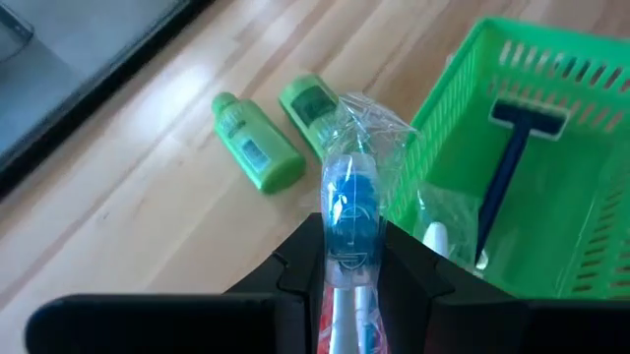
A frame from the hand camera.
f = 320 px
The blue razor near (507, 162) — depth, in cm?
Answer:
Roughly 19.5 centimetres.
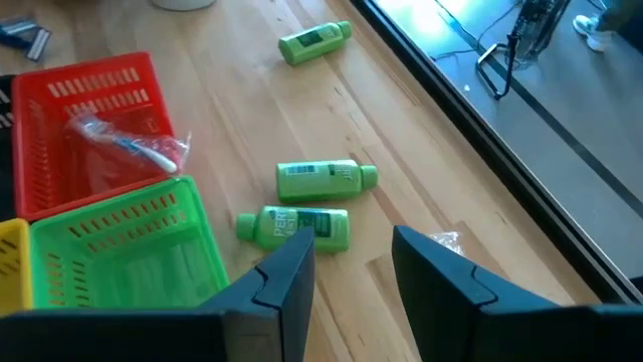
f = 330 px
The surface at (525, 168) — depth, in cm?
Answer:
Roughly 34.7 centimetres.
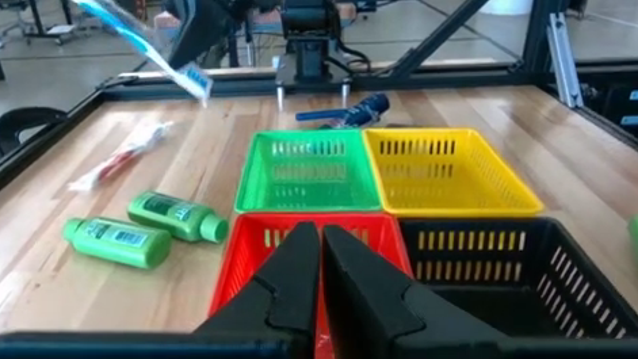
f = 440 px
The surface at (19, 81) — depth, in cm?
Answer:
Roughly 372.9 centimetres.
